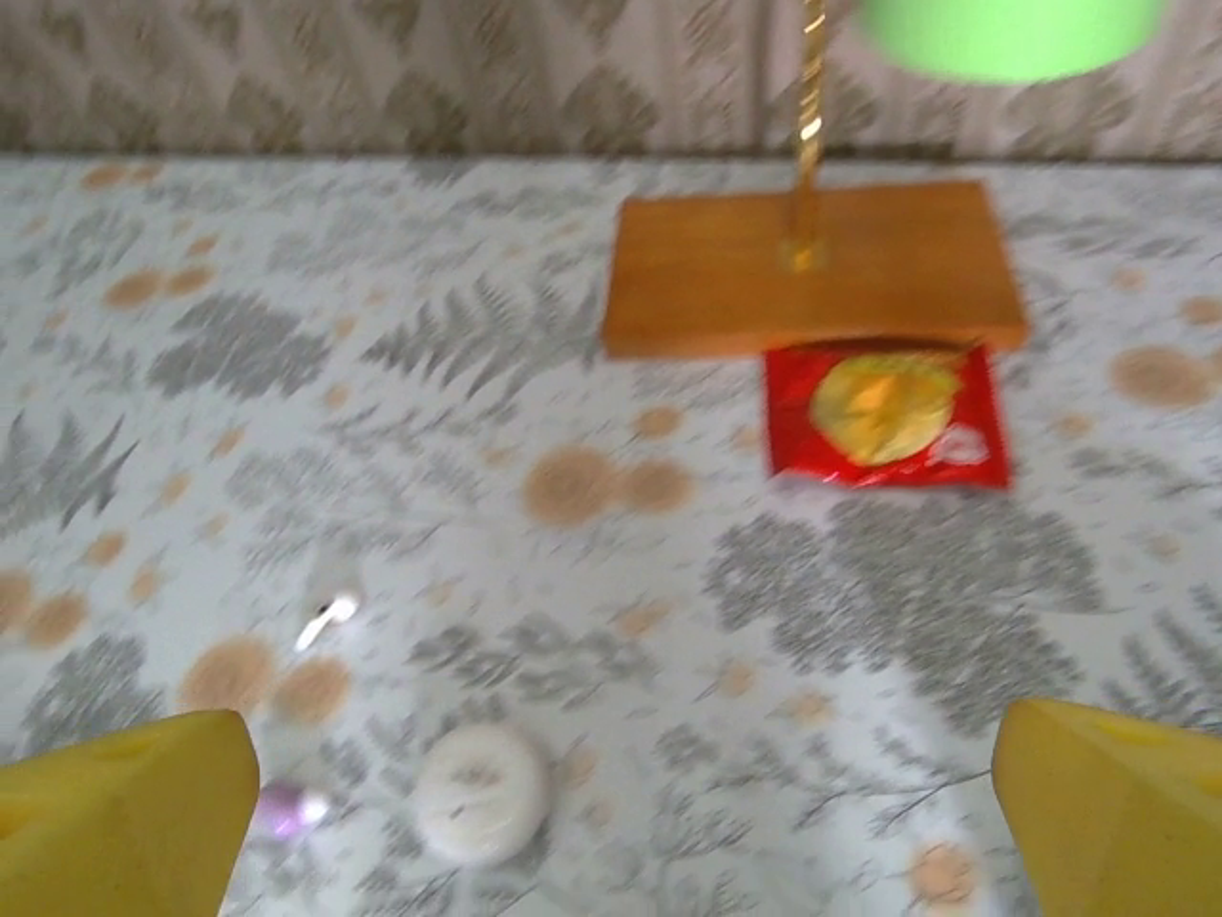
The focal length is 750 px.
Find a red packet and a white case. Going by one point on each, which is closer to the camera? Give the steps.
Red packet: pixel (883, 411), depth: about 33.6 cm
White case: pixel (482, 791), depth: about 26.5 cm
Compare the depths: 26.5 < 33.6
Closer: white case
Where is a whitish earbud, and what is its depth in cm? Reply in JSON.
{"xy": [329, 616], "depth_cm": 32.3}
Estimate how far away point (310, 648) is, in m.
0.327
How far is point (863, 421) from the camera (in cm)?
33.6
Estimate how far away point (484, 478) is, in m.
0.369
